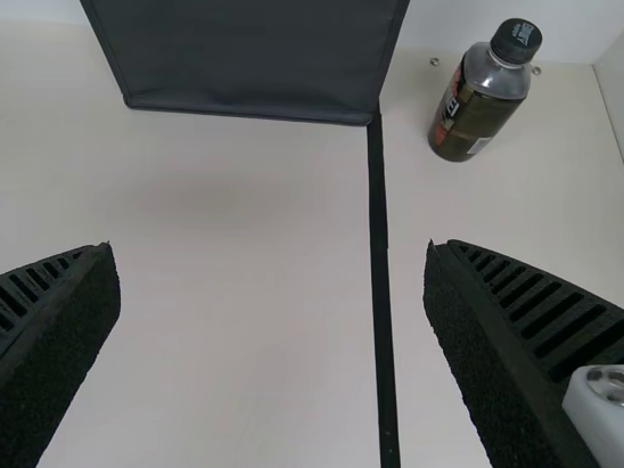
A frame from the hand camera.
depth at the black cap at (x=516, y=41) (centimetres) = 39.4
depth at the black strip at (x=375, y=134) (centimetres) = 53.9
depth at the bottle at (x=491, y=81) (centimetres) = 42.3
